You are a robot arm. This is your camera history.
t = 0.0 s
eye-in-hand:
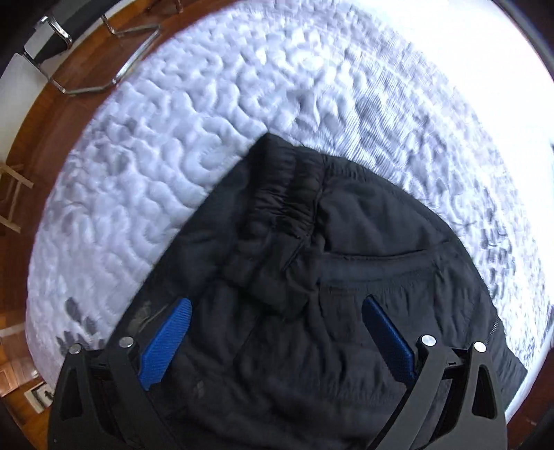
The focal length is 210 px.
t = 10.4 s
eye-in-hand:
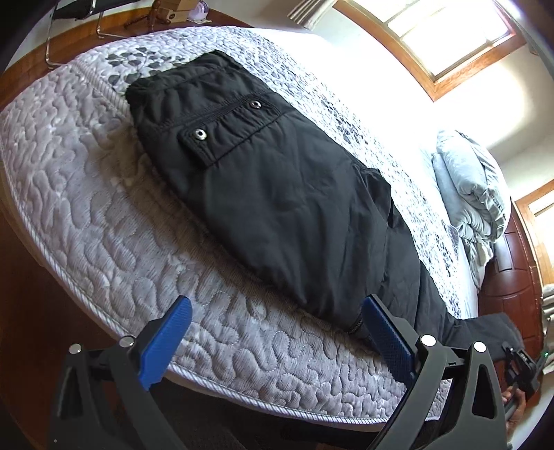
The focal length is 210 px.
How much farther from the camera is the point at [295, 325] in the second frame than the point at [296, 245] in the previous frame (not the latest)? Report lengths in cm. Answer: 5.7
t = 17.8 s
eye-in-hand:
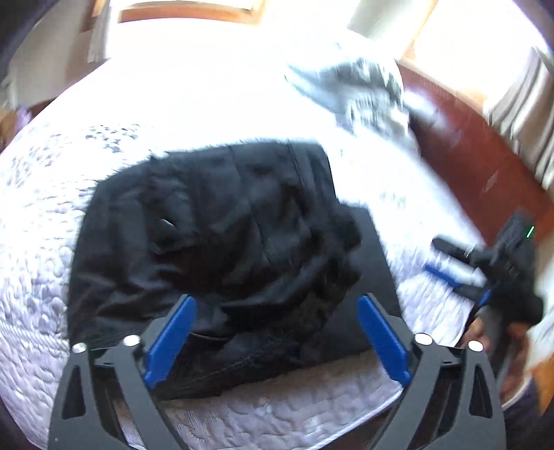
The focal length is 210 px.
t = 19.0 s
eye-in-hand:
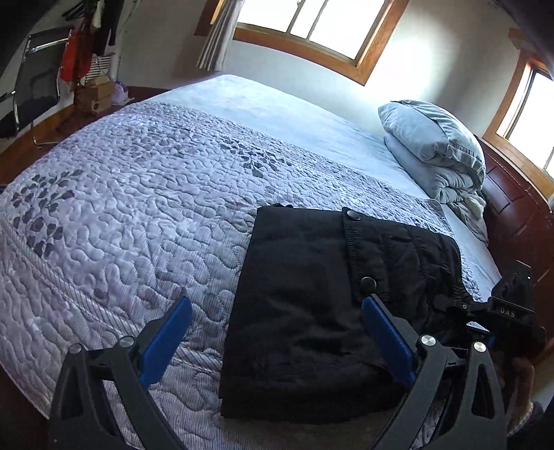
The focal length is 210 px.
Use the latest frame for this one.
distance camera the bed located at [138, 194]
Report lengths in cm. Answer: 26.5
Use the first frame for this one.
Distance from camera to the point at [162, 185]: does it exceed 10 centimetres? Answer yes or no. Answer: yes
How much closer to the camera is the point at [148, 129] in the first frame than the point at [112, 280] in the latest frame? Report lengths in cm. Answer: 2.8
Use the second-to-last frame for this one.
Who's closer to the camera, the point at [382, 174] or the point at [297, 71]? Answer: point at [382, 174]
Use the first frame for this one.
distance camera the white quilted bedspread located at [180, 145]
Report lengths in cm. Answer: 14.7
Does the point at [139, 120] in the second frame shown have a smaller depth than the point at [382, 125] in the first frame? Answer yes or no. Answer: yes
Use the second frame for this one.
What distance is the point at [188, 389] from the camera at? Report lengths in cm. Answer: 13.8
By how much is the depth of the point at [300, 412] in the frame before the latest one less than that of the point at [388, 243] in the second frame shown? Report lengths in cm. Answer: 12.9
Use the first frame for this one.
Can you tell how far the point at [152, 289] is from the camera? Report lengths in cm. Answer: 13.6
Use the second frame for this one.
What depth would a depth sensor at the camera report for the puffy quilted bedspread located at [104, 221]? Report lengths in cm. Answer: 13.2
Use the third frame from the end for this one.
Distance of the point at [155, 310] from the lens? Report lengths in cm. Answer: 13.8
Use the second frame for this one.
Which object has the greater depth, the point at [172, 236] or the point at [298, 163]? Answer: point at [298, 163]
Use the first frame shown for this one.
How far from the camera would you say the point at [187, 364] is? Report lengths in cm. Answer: 13.1
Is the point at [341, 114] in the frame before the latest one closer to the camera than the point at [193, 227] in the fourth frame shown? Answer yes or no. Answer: no
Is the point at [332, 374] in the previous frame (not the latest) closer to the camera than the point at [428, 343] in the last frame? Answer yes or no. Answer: no
